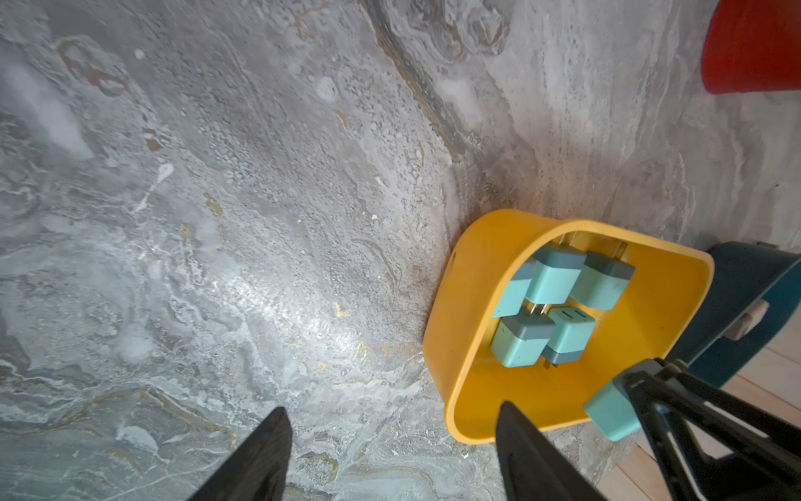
am i left of the yellow bin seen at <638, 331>
=> yes
The teal plug seen at <574, 324>: left or right of the hand?
=> right
Can you tell how far the teal plug seen at <574, 324> is from the camera? Report lengths in cm.
=> ~25.8 centimeters
How much more forward travel do the fingers need to be level with the yellow bin? Report lengths in cm.
=> ~15.2 centimeters
